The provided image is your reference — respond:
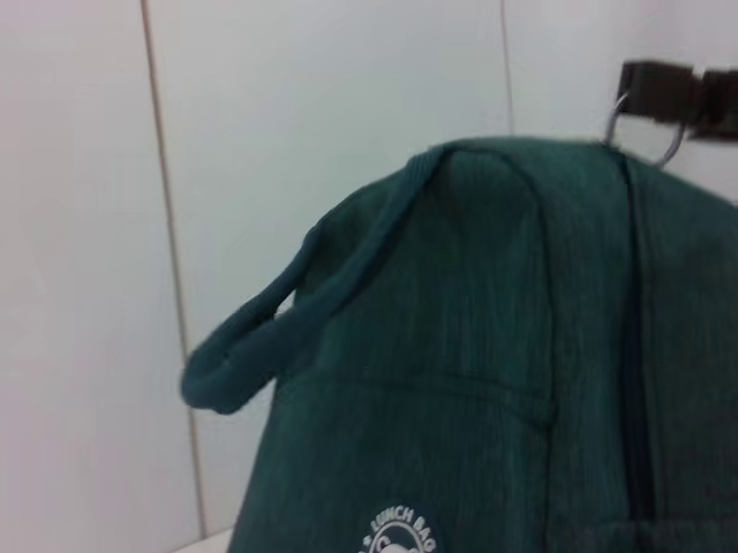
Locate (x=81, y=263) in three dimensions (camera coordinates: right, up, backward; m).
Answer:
(-0.166, 0.010, -0.420)

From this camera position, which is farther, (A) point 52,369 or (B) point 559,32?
(B) point 559,32

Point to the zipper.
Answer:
(632, 347)

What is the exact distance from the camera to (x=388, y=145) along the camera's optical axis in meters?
0.587

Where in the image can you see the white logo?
(397,533)

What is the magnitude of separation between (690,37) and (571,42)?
11.87 inches

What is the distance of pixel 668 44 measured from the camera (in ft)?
3.023

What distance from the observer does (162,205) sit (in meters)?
0.454

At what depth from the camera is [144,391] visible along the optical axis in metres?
0.445

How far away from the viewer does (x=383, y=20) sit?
0.585 m

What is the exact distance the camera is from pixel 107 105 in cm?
43.1

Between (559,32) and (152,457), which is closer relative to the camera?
(152,457)

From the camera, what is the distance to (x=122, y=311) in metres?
0.436

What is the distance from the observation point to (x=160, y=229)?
0.453 metres

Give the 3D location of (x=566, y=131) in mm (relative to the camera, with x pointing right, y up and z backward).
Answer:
(222, 161, -765)

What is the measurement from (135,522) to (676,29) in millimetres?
888

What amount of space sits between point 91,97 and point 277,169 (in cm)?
13.6

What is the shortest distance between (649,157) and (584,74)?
0.167 metres

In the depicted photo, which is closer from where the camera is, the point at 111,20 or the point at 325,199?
the point at 111,20
